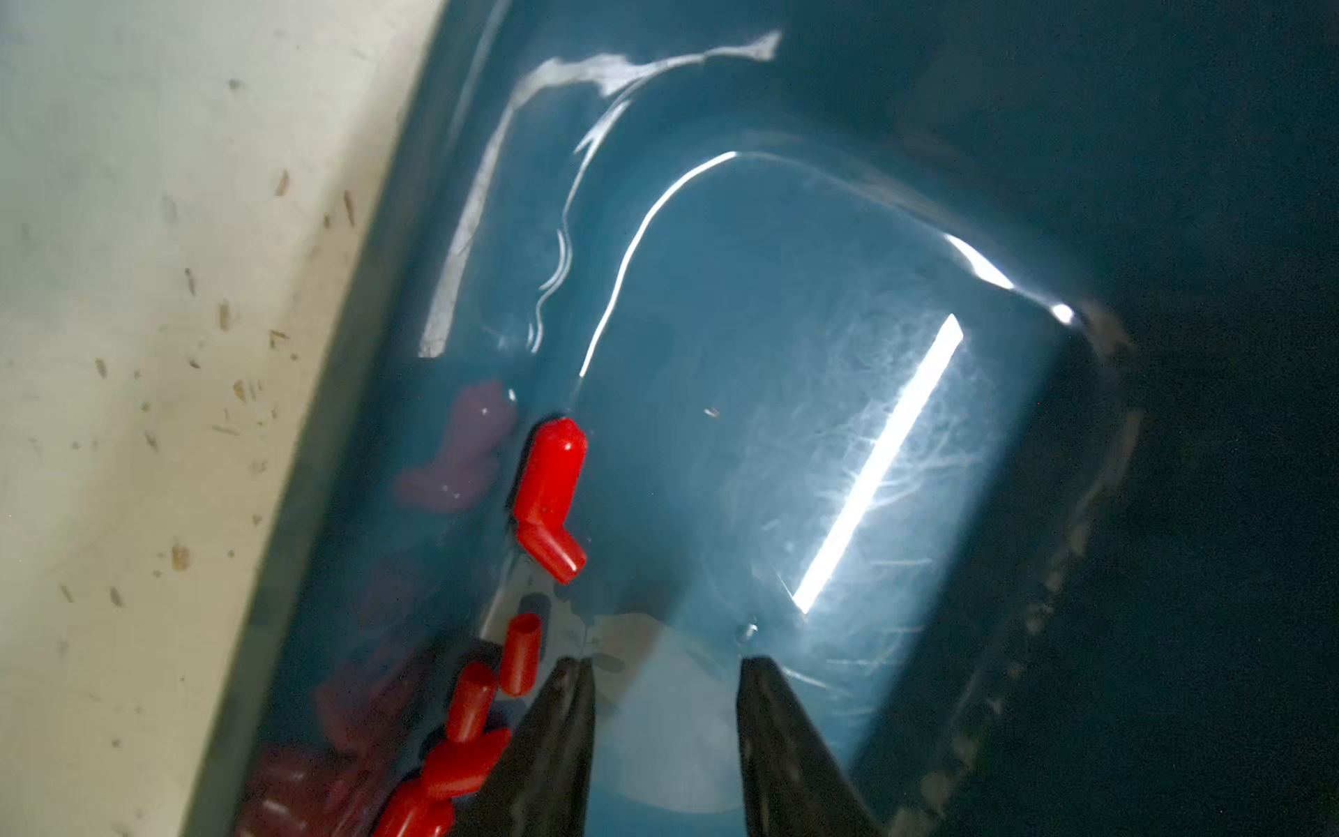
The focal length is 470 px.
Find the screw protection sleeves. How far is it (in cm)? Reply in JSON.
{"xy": [550, 471], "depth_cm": 10.9}
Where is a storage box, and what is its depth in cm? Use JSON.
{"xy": [798, 349], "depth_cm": 11.0}
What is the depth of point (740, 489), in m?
0.12
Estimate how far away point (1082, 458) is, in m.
0.12
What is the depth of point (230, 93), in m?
0.10
